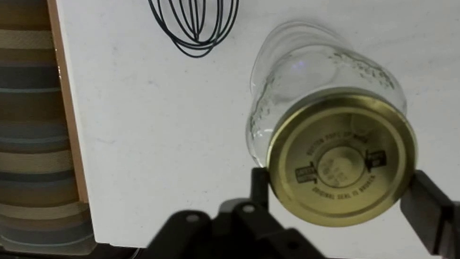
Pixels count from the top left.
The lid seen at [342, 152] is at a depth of 14.9 cm.
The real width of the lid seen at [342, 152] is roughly 6.4 cm.
